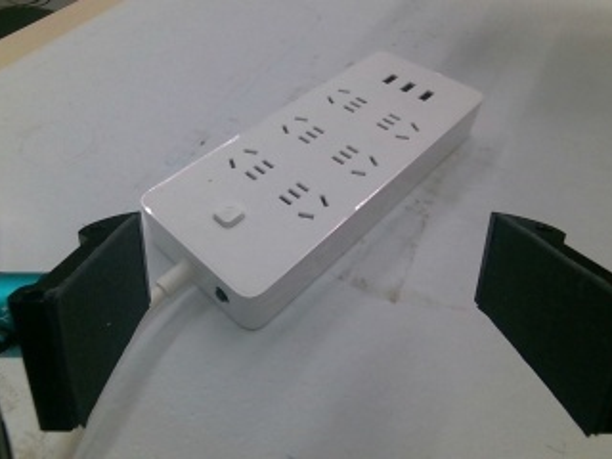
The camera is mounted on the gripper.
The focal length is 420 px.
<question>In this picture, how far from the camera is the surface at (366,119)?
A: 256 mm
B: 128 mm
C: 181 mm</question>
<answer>A</answer>
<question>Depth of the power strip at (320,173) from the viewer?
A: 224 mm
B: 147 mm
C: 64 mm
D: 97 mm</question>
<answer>A</answer>
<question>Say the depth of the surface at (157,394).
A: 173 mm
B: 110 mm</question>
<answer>A</answer>
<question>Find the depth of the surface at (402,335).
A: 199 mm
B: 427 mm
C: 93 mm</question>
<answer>A</answer>
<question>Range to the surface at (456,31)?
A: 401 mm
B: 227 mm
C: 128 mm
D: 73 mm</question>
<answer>A</answer>
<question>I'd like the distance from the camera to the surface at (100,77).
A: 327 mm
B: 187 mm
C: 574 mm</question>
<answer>A</answer>
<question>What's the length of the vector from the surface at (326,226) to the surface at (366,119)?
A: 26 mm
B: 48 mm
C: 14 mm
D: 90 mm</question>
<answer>D</answer>
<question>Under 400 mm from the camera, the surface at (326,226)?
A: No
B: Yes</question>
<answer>B</answer>
